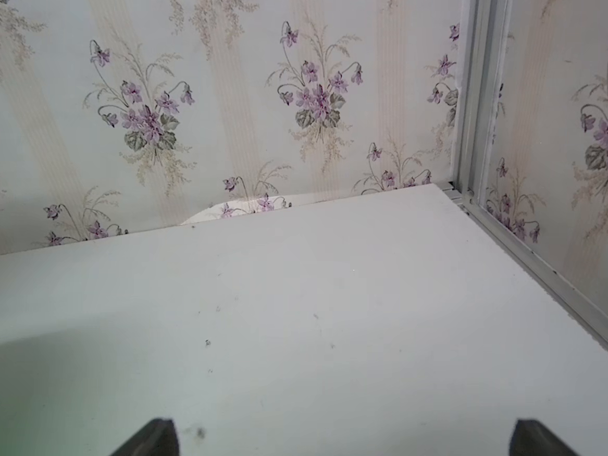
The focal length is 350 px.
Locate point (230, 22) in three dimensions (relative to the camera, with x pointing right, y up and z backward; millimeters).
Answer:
(-84, 224, -428)

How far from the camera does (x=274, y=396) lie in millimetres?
244

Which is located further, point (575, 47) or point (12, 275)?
point (12, 275)

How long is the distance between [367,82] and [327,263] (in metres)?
0.247

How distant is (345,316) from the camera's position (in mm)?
298

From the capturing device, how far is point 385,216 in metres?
0.432

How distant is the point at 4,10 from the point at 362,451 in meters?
0.526

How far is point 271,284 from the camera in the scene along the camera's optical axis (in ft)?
1.141

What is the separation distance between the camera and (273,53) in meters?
0.445

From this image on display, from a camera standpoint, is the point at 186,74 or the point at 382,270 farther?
the point at 186,74

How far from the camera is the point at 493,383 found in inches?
8.91

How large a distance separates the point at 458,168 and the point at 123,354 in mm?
479

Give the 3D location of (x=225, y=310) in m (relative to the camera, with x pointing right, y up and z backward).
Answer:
(-0.069, -0.070, -0.324)

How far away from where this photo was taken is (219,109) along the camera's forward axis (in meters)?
0.466

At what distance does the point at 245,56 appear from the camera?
44.3 centimetres

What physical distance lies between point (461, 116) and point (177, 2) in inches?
15.14

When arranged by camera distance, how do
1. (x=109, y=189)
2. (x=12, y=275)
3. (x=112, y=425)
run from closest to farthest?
(x=112, y=425)
(x=12, y=275)
(x=109, y=189)

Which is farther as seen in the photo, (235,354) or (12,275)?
(12,275)

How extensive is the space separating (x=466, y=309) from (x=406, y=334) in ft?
0.193

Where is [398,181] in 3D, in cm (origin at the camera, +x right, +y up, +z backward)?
(14.8, 6.6, -53.1)

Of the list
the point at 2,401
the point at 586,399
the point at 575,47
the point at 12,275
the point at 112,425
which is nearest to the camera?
the point at 586,399

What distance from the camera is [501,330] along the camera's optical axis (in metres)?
0.262

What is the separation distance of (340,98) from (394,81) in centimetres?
7.7
